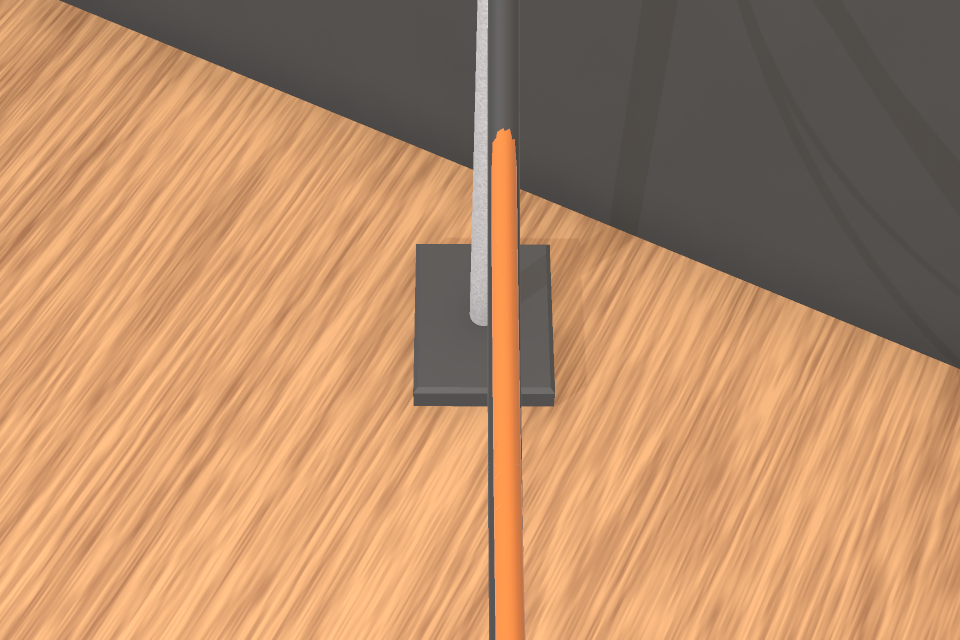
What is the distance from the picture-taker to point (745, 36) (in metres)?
0.61

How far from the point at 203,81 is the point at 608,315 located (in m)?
0.24

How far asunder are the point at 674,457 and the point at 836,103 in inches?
6.56

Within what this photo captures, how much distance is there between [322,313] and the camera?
71.2 cm

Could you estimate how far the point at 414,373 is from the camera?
68.0 centimetres

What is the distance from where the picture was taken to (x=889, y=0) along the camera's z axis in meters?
0.56

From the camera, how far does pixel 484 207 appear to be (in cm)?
62.0

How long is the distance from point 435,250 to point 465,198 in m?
0.05

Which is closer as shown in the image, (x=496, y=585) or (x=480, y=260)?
(x=496, y=585)

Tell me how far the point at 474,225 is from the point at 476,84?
84 mm

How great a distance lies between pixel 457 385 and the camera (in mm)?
675

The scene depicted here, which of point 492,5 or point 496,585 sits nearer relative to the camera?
point 496,585

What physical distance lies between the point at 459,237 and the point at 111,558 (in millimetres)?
217

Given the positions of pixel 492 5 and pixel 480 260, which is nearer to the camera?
pixel 492 5

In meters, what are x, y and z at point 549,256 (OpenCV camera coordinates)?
(0.032, -0.029, 0.715)

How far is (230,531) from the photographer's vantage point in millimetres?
653

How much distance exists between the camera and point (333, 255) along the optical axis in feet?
2.39

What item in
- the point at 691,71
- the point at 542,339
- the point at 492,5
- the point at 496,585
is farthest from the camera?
the point at 542,339

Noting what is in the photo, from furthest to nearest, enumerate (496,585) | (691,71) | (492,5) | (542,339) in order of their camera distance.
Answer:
1. (542,339)
2. (691,71)
3. (492,5)
4. (496,585)

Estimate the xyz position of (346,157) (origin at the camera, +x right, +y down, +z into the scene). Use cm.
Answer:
(-6.5, -7.9, 76.1)

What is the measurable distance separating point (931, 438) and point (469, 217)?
0.23 m

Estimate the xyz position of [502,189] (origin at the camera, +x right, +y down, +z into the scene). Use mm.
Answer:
(6, -36, 435)

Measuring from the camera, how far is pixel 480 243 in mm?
641
